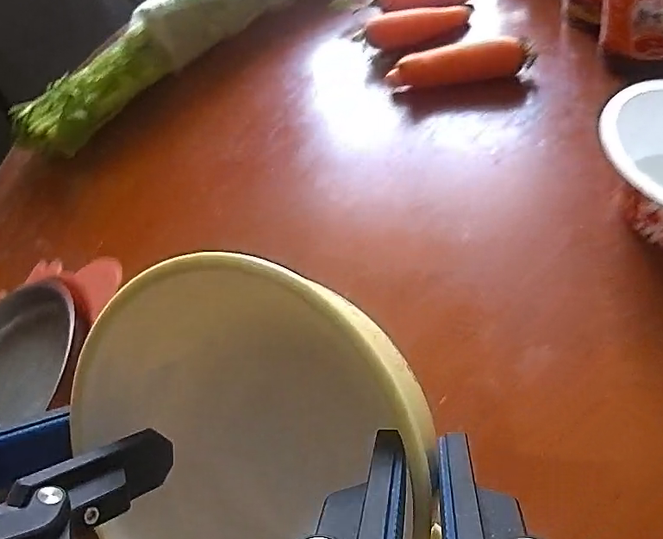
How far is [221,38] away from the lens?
0.487 m

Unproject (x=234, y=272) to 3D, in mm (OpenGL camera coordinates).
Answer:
(-25, 0, -134)

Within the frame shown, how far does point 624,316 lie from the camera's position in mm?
235

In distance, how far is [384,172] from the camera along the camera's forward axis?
33.2 centimetres

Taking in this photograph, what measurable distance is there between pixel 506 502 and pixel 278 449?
79 millimetres

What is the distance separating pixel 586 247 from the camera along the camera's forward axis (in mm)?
264

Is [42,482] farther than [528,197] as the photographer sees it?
No

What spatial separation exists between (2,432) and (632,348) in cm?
26.2

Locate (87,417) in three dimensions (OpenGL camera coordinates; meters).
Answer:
(-0.077, -0.044, -0.149)

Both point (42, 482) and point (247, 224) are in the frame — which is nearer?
point (42, 482)

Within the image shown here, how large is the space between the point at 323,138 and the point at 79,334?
0.689 feet

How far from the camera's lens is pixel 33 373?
0.275 metres

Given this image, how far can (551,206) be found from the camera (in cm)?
28.6

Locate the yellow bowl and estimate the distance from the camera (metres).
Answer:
(229,409), 0.156 metres

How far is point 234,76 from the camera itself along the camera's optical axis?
0.455m

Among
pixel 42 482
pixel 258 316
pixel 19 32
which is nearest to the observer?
pixel 42 482

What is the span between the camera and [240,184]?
36.1 cm

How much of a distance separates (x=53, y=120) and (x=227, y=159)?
18.7 cm
